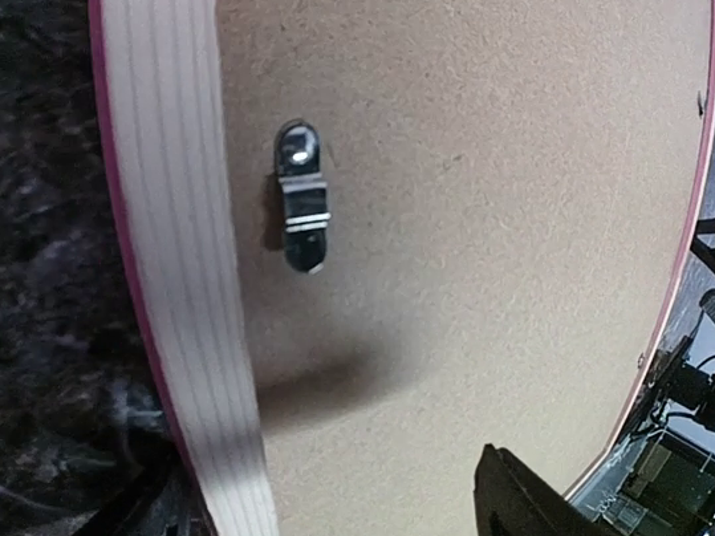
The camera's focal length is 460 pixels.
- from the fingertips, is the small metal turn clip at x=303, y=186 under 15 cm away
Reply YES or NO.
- YES
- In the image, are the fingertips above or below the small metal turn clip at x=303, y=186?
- below
